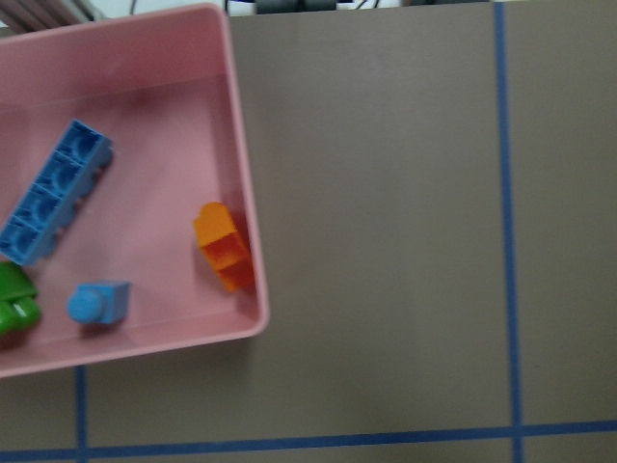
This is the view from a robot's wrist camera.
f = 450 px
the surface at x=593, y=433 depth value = 0.399 m
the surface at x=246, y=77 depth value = 0.419 m
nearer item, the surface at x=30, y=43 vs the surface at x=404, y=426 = the surface at x=30, y=43
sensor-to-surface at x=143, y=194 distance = 0.412 m
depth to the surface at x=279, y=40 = 0.421 m
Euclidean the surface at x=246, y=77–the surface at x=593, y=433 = 0.454 m
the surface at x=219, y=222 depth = 0.372 m
